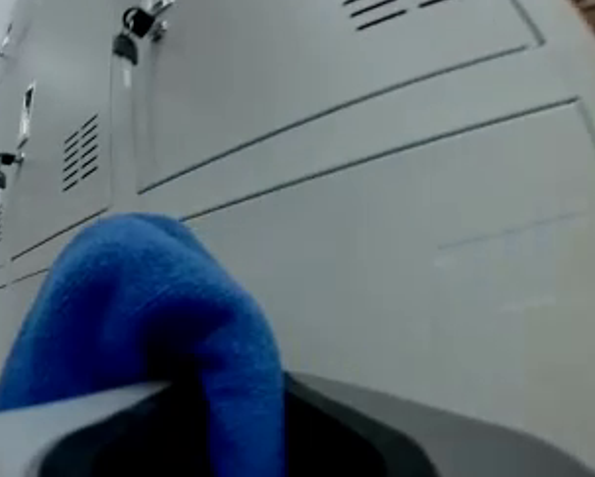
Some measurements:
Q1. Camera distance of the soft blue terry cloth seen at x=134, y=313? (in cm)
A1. ~7.6cm.

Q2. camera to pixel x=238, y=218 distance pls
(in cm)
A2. ~16.1cm.

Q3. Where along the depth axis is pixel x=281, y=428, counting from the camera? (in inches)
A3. ~3.4in.

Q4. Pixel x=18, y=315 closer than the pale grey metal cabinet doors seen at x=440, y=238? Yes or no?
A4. No.

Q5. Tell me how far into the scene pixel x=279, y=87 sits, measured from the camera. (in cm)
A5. ~15.6cm.

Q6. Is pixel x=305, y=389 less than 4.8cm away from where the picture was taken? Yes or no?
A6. No.

